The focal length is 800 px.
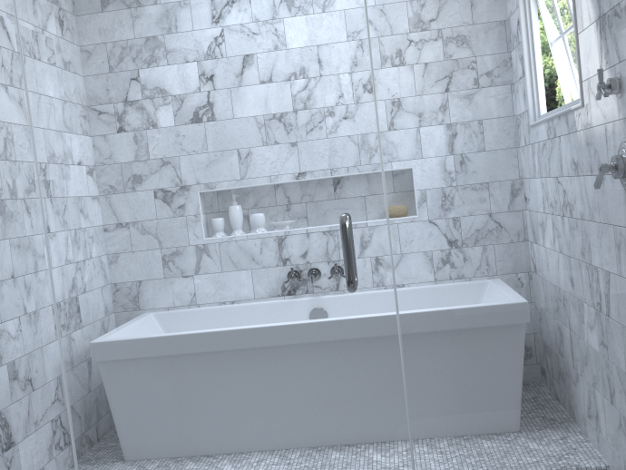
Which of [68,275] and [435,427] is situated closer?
[435,427]

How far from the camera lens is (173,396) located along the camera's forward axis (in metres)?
4.97

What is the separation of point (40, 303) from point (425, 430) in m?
2.61

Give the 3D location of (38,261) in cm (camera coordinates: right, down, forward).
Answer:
(-184, 18, 537)

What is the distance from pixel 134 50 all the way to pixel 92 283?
6.61 feet

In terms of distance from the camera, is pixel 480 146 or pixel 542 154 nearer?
pixel 542 154

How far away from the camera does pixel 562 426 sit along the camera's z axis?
199 inches

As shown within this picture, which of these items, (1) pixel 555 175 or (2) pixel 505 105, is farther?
(2) pixel 505 105

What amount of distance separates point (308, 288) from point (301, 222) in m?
0.55

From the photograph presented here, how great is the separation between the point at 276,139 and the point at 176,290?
54.8 inches

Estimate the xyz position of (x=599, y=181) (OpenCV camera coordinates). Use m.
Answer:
(1.67, -0.31, 4.74)

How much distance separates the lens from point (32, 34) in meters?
6.16

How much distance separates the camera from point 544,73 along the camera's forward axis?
13.6 m

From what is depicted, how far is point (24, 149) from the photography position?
5.66m

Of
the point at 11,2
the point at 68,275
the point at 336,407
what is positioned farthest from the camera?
the point at 11,2

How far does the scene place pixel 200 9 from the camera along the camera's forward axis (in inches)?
260

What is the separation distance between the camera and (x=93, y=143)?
20.9 ft

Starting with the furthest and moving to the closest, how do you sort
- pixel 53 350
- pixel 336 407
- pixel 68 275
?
pixel 68 275, pixel 53 350, pixel 336 407

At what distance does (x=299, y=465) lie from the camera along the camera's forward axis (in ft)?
15.1

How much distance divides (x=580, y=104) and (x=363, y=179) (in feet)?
5.54

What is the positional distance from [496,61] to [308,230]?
2069 mm

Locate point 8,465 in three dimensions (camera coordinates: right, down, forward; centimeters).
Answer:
(-178, 135, 464)

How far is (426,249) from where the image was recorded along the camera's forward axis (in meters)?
5.94
